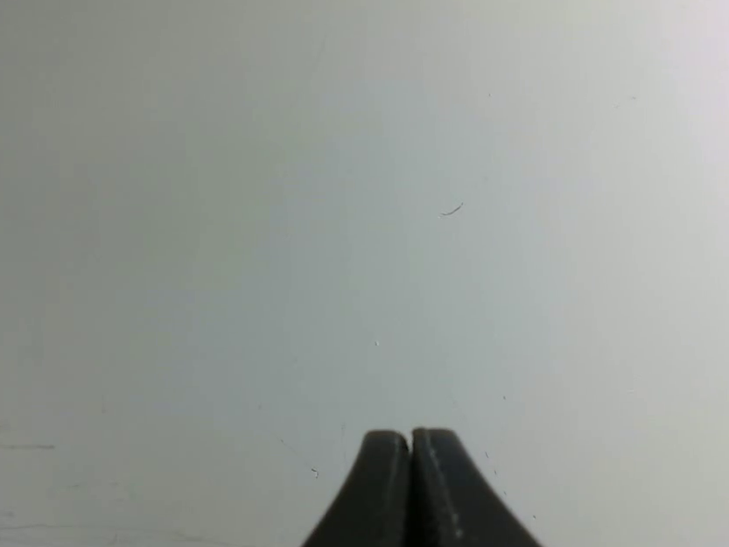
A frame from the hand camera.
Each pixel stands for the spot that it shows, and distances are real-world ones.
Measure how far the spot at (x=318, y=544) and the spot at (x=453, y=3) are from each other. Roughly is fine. About 31 centimeters, straight-line.
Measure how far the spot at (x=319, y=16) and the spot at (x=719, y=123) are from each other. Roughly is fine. About 19 centimeters, straight-line.
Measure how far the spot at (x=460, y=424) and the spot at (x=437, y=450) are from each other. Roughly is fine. About 25 centimeters, straight-line.
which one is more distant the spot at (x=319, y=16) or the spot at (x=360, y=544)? The spot at (x=319, y=16) is the more distant one.
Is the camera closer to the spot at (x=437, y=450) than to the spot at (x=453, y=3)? yep
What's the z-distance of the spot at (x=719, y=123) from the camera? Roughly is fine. I'd estimate 37 centimeters.
